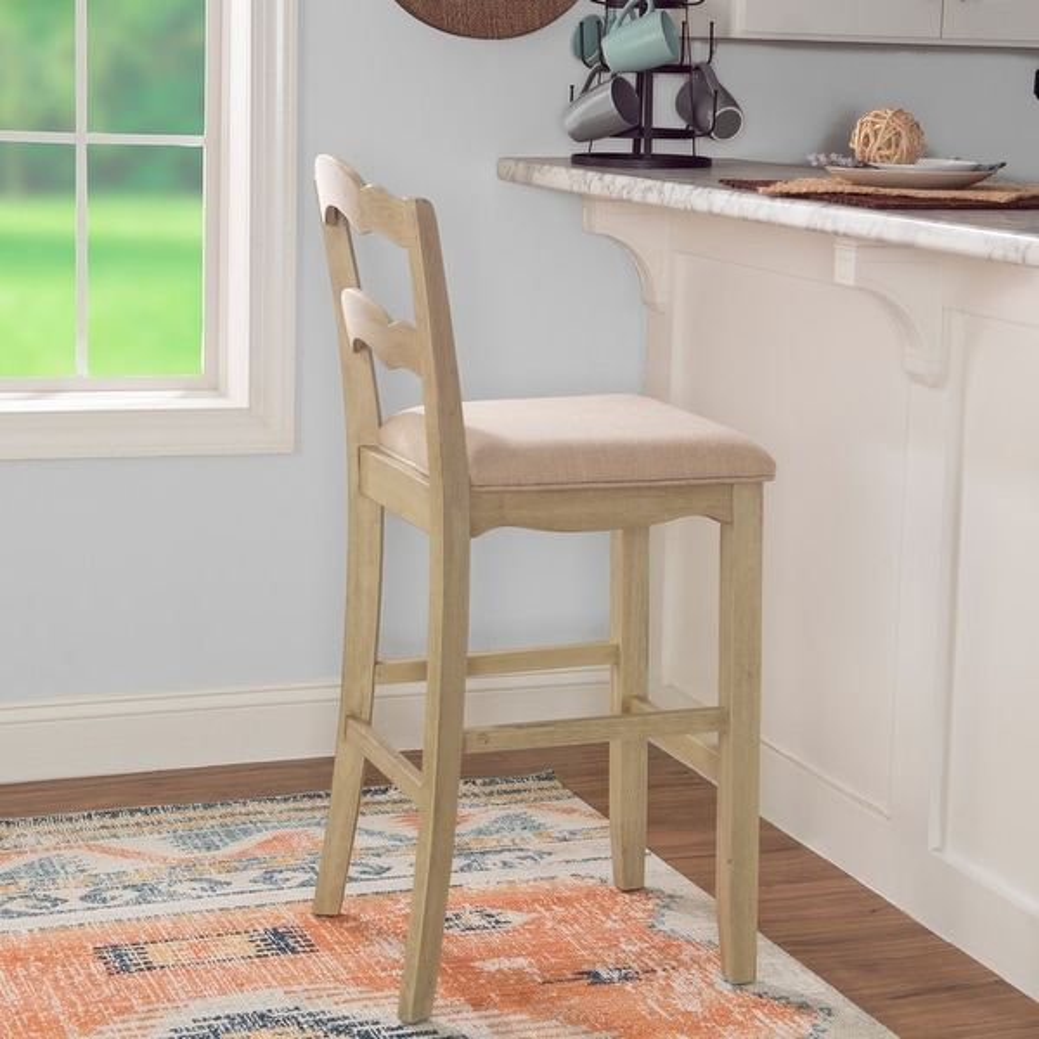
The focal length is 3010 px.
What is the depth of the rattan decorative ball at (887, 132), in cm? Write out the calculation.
Edges: (849, 139), (924, 139)
Actual size ≈ 11.3 cm
Size in the image = 924 - 849 = 75 px
Distance = focal length * actual size / size in the image = 3010 * 11.3 / 75 = 453.5 cm
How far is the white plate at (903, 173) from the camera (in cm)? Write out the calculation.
Edges: (824, 168), (1002, 168)
Actual size ≈ 25.3 cm
Size in the image = 1002 - 824 = 178 px
Distance = focal length * actual size / size in the image = 3010 * 25.3 / 178 = 427.8 cm
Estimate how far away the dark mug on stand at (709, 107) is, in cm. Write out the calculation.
Edges: (688, 75), (733, 138)
Actual size ≈ 13.4 cm
Size in the image = sqrt((733 - 688)^2 + (138 - 75)^2) = 77 px
Distance = focal length * actual size / size in the image = 3010 * 13.4 / 77 = 523.8 cm
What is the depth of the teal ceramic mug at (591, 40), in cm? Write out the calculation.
Edges: (596, 13), (582, 64)
Actual size ≈ 9.4 cm
Size in the image = sqrt((596 - 582)^2 + (64 - 13)^2) = 53 px
Distance = focal length * actual size / size in the image = 3010 * 9.4 / 53 = 533.8 cm
